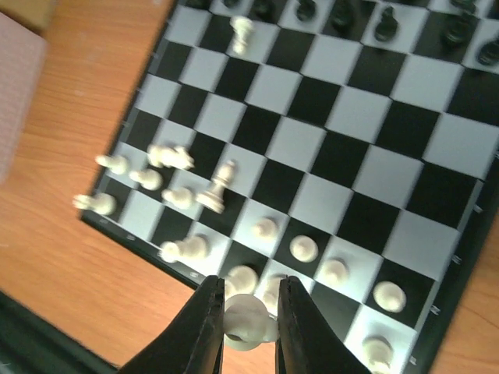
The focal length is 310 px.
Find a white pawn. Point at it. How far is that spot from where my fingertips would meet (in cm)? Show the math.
Where the fingertips would meet: pixel (253, 289), depth ~ 9.6 cm
White pawn: pixel (148, 178), depth ~ 23.7 cm
Ahead = object depth - fingertip depth = 23.7 - 9.6 = 14.1 cm
Right of the fingertips ~ -8.0 cm
Down from the fingertips ~ -3.8 cm
Distance = sqrt(ahead**2 + right**2 + down**2) = sqrt(14.1**2 + (-8.0)**2 + (-3.8)**2) = 16.7 cm
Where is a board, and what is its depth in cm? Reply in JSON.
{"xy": [361, 139], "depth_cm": 19.9}
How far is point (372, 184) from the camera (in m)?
0.193
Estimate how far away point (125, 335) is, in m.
0.254
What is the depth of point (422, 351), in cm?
17.3
